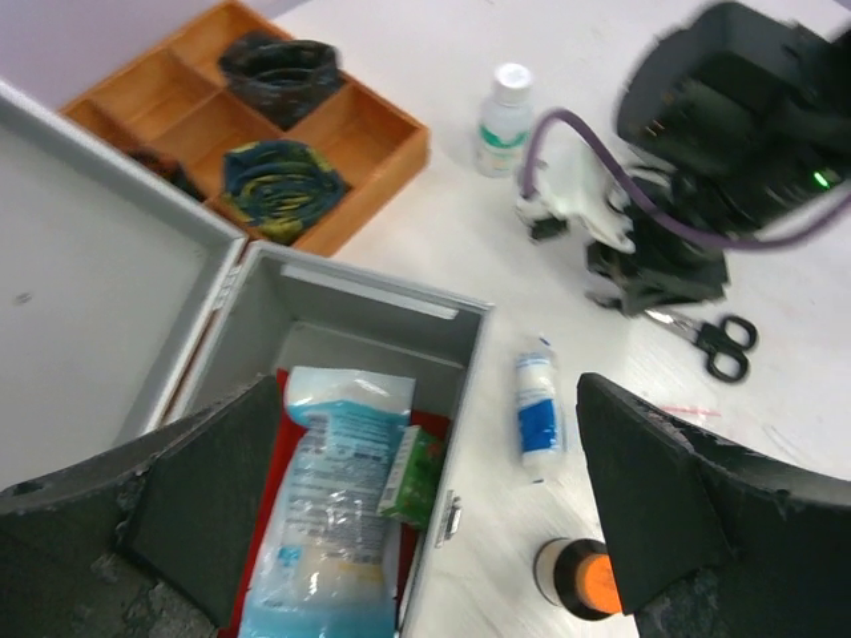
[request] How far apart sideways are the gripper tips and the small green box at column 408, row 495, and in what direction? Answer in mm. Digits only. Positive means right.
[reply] -13
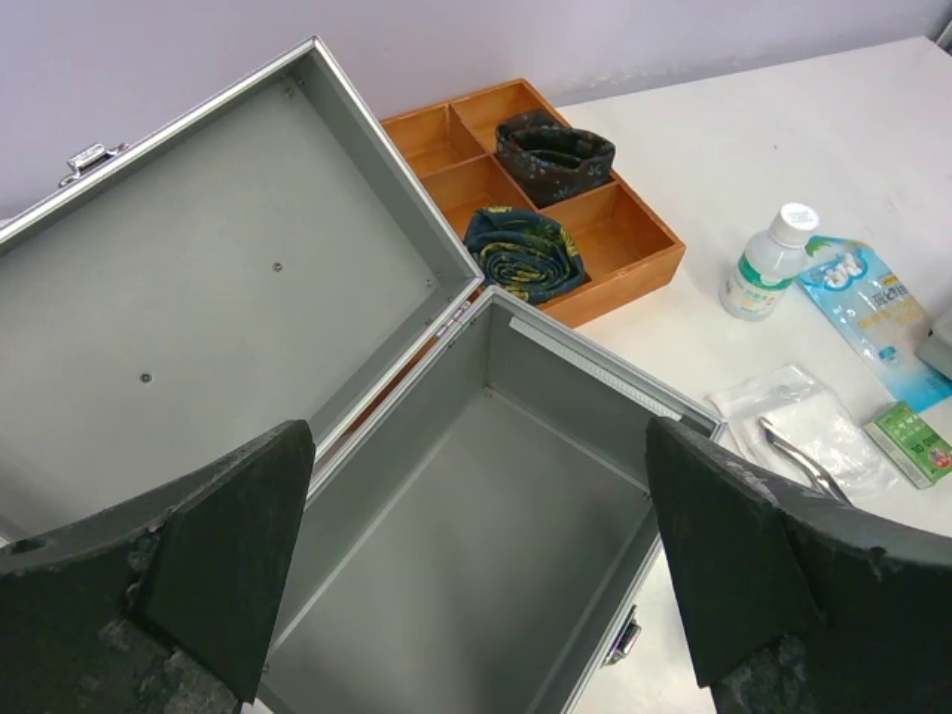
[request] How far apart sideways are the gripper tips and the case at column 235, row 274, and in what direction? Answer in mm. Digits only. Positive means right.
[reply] -124
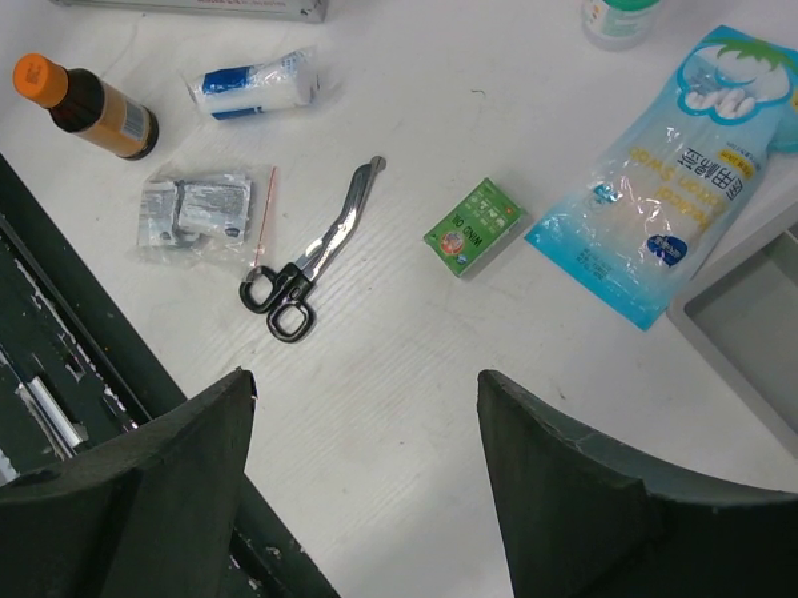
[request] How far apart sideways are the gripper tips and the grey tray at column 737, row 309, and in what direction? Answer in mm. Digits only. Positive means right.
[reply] +219
